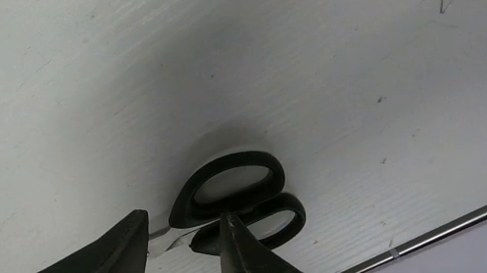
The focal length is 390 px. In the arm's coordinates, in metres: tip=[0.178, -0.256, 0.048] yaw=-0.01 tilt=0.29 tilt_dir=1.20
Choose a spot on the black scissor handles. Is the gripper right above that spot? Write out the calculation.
Black scissor handles: pixel (233, 195)
Where the gripper would land: (177, 167)
Offset right in the picture ≈ 0.027 m
Offset up in the picture ≈ -0.018 m
Picture right, in the arm's axes = (cos(yaw), sin(yaw)) = (cos(-0.01), sin(-0.01)) = (1.000, -0.010)
Picture up, in the arm's axes = (-sin(yaw), cos(yaw)) = (0.010, 1.000)
Move = offset right × picture right + offset up × picture up = 0.027 × (1.000, -0.010) + (-0.018) × (0.010, 1.000) = (0.027, -0.018) m
Target = tip + move = (0.178, -0.256) + (0.027, -0.018) = (0.205, -0.274) m
Distance to move = √(0.027² + (-0.018)²) = 0.032 m
Lined up (within 0.02 m)? 0.032 ≥ 0.02, so no
